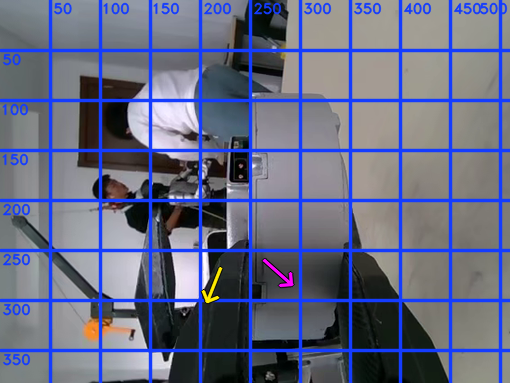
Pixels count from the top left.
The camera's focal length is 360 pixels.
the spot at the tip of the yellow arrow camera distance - 7.2 centimeters
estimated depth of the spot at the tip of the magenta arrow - 9.0 centimeters
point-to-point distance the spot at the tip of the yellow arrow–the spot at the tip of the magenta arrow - 2.6 centimeters
